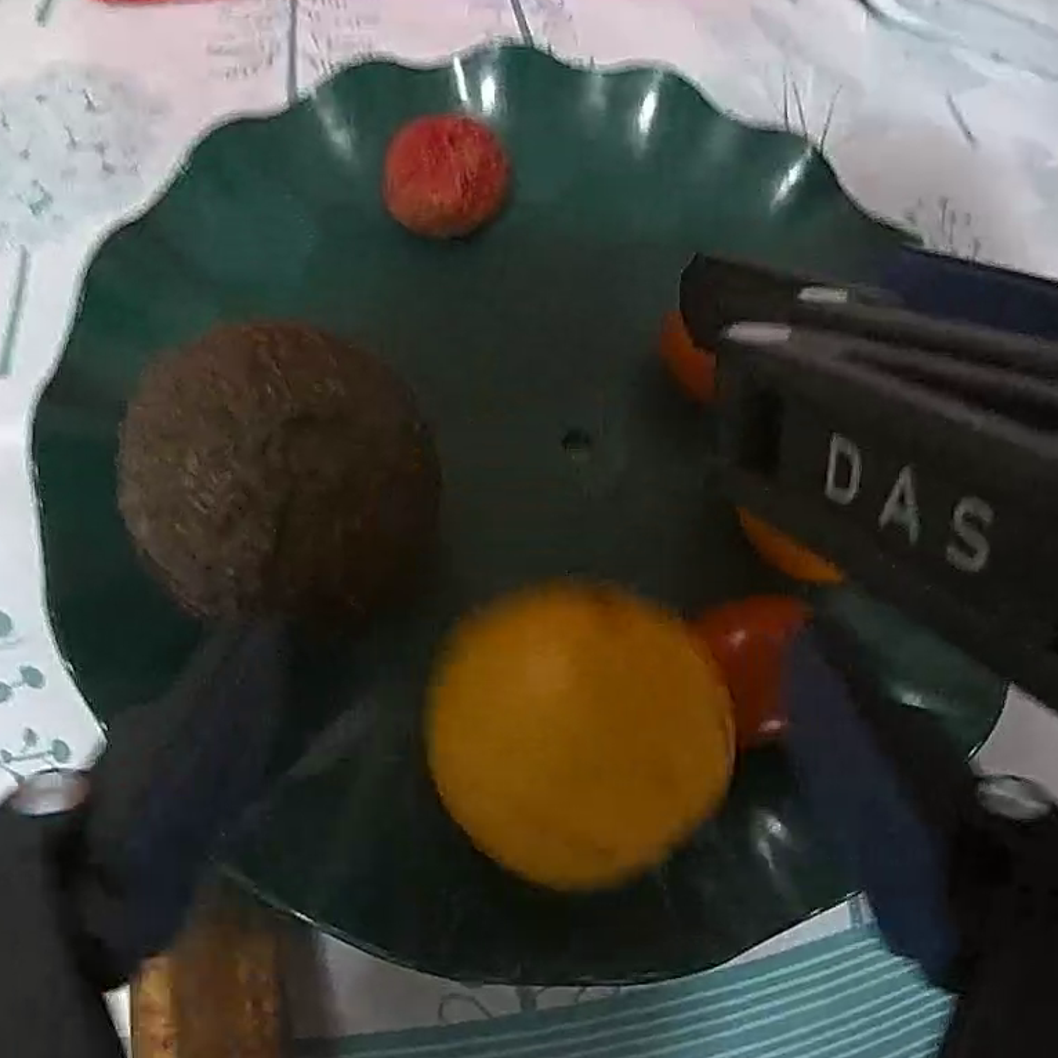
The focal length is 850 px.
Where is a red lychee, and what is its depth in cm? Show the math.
Pixel: (444, 171)
Endpoints: (381, 172), (509, 181)
Apparent size = √((509 − 381)² + (181 − 172)²) = 128 px
Real size ≈ 3.4 cm
Depth = focal length × real size / apparent size = 850 × 3.4 / 128 = 22.6 cm
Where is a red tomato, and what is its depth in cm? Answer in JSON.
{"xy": [750, 658], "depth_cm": 16.2}
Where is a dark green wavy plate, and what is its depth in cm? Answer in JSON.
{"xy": [555, 329], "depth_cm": 21.9}
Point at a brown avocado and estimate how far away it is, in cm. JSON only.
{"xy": [279, 467], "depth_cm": 13.5}
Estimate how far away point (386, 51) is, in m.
0.27
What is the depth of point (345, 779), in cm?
15.4
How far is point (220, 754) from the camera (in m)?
0.09
